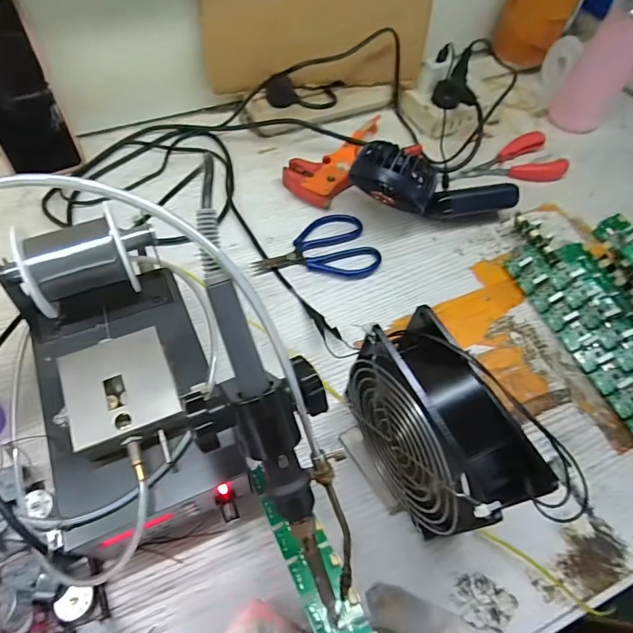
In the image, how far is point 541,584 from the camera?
306mm

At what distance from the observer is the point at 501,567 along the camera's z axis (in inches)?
12.15

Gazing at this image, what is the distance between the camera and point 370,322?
41.2 cm

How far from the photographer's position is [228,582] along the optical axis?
0.949ft

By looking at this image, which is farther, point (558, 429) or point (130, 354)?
point (558, 429)

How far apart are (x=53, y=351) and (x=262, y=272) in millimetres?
204

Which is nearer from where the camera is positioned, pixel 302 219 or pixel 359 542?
pixel 359 542

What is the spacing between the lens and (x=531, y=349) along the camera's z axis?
41.1 cm

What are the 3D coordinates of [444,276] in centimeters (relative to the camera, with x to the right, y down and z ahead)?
(12.7, -4.0, 44.9)

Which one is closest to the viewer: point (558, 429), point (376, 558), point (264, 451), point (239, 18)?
point (264, 451)

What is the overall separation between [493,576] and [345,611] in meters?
0.12

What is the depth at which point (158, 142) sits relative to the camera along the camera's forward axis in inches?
20.70

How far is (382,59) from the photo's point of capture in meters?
0.54

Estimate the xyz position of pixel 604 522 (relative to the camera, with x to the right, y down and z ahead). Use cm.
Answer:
(21.1, 15.2, 33.4)

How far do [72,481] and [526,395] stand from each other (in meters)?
0.35

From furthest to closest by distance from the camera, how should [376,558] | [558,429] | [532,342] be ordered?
[532,342] → [558,429] → [376,558]

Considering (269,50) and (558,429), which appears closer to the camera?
(558,429)

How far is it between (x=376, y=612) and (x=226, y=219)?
37.7 cm

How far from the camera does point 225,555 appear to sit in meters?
0.30

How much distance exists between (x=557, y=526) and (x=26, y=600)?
1.206ft

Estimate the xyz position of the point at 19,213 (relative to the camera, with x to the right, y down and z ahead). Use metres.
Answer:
(-0.331, -0.115, 0.453)

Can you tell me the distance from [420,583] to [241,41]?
2.240ft

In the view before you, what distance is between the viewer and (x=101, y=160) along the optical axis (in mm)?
495
